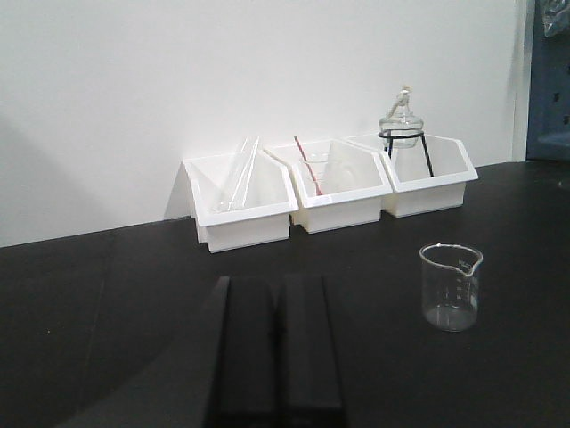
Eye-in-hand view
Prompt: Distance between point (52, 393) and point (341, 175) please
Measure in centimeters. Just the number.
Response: 60.4

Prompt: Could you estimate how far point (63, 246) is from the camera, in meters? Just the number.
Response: 0.759

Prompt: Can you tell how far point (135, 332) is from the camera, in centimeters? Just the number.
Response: 48.6

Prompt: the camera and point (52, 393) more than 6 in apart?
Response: yes

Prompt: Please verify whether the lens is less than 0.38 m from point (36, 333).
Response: no

